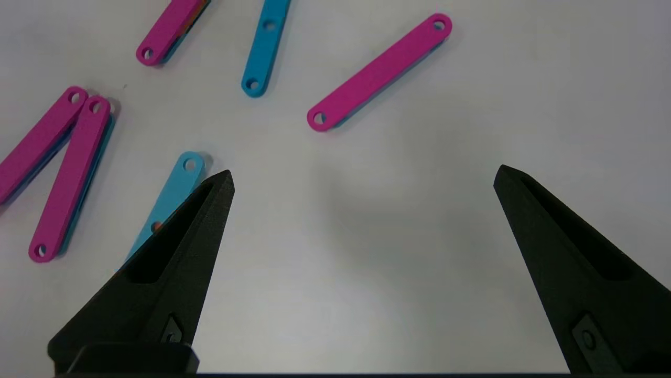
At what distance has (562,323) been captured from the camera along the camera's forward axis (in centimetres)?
8.8

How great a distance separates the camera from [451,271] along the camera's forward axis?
233 millimetres

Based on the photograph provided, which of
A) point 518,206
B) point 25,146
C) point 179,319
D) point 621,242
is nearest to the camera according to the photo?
point 179,319

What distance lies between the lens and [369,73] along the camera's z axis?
24.6 cm

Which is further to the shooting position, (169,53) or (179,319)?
(169,53)

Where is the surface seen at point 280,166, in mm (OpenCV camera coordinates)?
(-43, -20, 253)

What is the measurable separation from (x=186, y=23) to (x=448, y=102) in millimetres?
213

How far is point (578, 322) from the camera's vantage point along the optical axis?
3.20 inches

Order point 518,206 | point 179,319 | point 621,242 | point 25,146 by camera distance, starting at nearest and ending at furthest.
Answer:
point 179,319 < point 518,206 < point 621,242 < point 25,146

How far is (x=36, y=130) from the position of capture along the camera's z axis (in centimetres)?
25.8

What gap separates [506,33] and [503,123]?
7.2cm

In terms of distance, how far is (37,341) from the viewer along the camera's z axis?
245mm

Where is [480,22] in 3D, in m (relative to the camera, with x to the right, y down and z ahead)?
(0.110, -0.131, 0.261)

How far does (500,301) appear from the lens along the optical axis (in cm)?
22.7

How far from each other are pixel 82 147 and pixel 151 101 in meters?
0.060

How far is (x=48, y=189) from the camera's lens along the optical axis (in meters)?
0.262

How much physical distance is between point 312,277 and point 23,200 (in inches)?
9.15

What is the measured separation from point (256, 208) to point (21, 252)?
18.3 centimetres

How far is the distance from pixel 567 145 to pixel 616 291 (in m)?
0.206

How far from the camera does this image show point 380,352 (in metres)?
0.227

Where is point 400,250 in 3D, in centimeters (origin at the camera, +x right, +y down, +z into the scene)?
(4.3, 3.9, 23.8)

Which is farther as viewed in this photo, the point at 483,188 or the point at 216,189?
the point at 483,188

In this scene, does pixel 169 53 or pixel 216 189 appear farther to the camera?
pixel 169 53
